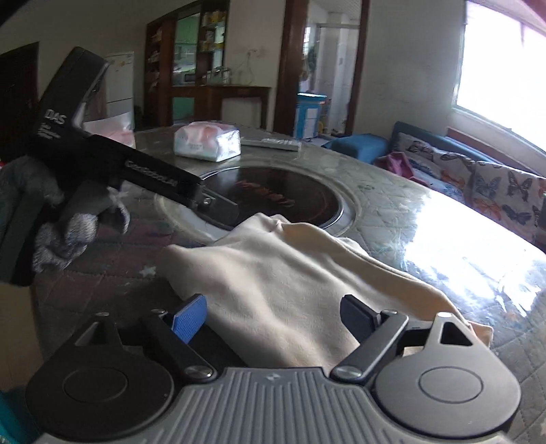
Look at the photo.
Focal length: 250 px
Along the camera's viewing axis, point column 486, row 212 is 1.2 metres out.
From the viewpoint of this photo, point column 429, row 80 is 1.4 metres away.
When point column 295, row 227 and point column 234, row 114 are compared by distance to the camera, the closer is point column 295, row 227.
